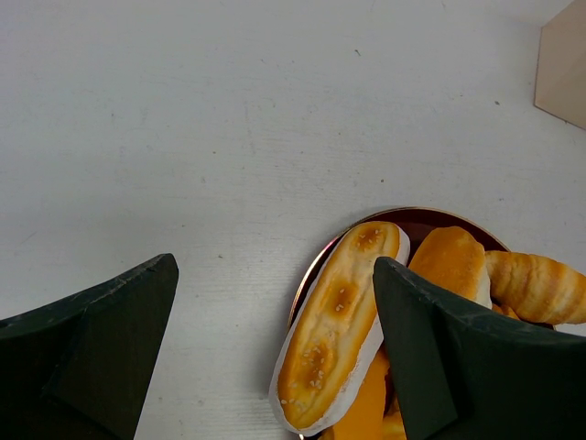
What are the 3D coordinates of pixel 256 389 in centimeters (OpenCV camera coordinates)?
(-2.7, 15.3, 33.0)

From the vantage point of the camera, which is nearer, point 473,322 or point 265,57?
point 473,322

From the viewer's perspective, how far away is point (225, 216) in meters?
0.364

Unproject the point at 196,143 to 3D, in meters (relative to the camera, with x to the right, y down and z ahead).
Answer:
(-0.094, -0.084, 0.377)

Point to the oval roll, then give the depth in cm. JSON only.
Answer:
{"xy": [339, 339], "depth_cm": 28.2}

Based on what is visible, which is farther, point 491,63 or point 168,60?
point 491,63

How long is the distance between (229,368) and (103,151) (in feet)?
0.796

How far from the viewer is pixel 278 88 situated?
16.34 inches

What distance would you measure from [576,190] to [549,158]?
0.055 m

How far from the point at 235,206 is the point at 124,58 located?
202 mm

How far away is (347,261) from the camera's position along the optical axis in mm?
324

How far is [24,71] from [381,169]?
38.9cm

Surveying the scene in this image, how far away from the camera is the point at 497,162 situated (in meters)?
0.460

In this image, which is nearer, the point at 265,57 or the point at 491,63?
the point at 265,57

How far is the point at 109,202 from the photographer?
13.50 inches

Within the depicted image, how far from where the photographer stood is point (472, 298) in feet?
0.970

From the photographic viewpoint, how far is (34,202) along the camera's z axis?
12.93 inches

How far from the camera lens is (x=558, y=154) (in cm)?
48.6
